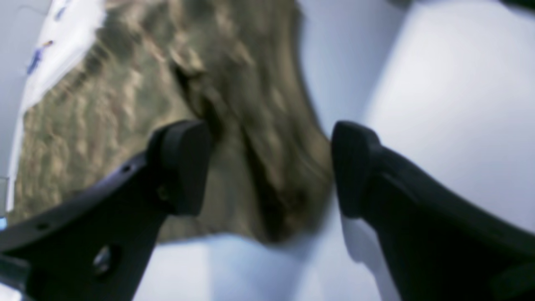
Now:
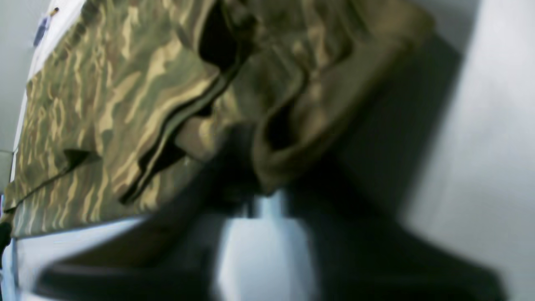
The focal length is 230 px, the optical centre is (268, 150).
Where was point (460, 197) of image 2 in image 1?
[348, 242]
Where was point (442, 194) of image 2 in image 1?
[339, 239]
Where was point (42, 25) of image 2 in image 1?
[36, 56]
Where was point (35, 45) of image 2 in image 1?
[28, 73]
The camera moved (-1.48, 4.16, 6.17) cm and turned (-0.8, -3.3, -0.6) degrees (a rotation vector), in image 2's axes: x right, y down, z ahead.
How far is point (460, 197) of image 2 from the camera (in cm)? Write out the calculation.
Match in image 1: (348, 242)
Lens distortion: small
With the camera's turn undone = (348, 242) rotated by (0.8, 3.3, 0.6) degrees = (362, 241)
Shift in x = 362 - 460 = -98 px
Pixels from centre = 362 - 268 = 94 px
Depth = (focal length · move right - pixels from centre · move ahead) / shift = (230 · (-1.48) - 94 · 6.17) / (-98) = (-340.4 - 579.98) / (-98) = -920.38 / (-98) = 9.4 cm
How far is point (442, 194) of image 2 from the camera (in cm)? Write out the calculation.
Match in image 1: (339, 239)
Lens distortion: small
With the camera's turn undone = (339, 239) rotated by (0.8, 3.3, 0.6) degrees = (352, 238)
Shift in x = 352 - 442 = -90 px
Pixels from centre = 352 - 268 = 84 px
Depth = (focal length · move right - pixels from centre · move ahead) / shift = (230 · (-1.48) - 84 · 6.17) / (-90) = (-340.4 - 518.28) / (-90) = -858.68 / (-90) = 9.5 cm
